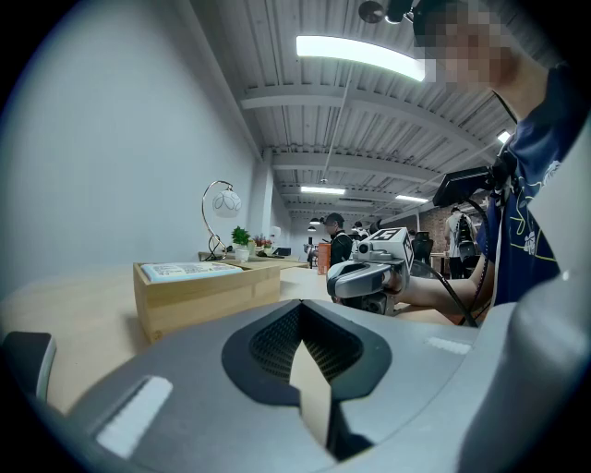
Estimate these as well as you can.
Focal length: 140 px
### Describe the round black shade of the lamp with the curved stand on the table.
The lamp's shade is actually white, not black.

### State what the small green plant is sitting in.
The small green plant is sitting in a white pot.

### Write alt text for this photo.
Fisheye view from a gripper over a table in a bright workshop-like room, with a wooden box, a lamp and a person in a dark blue shirt holding a gripper-like device.

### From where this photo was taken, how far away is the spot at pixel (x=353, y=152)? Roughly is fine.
About 2.7 meters.

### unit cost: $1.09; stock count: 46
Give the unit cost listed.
$1.09

